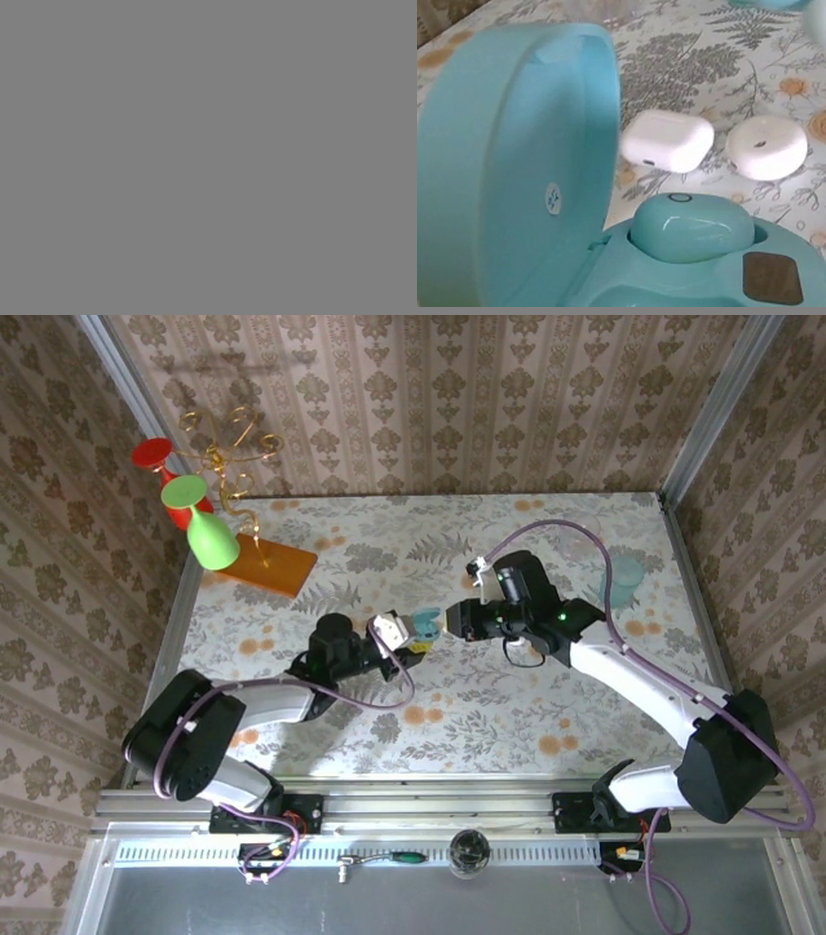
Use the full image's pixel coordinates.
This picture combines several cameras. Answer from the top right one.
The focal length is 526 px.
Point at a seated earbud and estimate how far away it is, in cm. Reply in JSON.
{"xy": [689, 226], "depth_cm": 8.6}
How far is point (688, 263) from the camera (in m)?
0.08
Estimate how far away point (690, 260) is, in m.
0.08
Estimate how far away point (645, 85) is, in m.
0.42
